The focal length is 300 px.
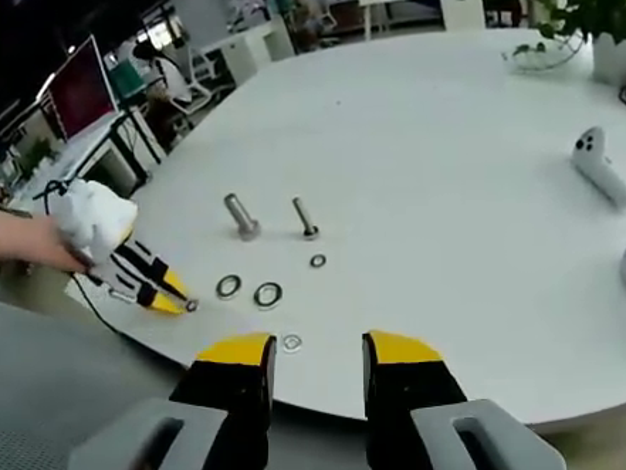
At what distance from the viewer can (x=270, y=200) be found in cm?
45.5

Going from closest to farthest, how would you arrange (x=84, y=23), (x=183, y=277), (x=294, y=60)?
(x=183, y=277)
(x=294, y=60)
(x=84, y=23)

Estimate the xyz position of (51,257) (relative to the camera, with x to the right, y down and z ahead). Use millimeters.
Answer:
(-282, 35, 234)

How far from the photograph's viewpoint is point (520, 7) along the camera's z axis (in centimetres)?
219.4

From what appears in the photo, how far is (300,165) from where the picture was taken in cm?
49.8

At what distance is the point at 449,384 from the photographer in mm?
76

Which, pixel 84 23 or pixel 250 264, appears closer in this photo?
pixel 250 264

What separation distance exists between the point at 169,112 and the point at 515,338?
2.683 meters

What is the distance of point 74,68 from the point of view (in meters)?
0.559

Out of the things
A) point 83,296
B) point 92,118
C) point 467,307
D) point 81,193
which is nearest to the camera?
point 81,193

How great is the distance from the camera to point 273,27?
3.186 meters

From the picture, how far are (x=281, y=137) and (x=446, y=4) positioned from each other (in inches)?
100.71

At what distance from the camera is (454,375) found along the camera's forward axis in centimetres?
21.1

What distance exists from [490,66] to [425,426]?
31.25 inches

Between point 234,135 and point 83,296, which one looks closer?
point 83,296

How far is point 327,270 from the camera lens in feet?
1.092

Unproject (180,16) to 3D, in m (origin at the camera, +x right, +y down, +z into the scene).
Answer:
(-2.328, -3.779, 3.854)

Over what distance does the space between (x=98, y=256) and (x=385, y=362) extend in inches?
10.74

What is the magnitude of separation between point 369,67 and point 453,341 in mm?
770

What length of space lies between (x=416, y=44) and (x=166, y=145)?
2098 mm

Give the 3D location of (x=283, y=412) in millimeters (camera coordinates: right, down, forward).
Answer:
(-25, 162, 238)

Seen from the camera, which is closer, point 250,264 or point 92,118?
point 250,264

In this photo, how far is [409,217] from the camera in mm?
343
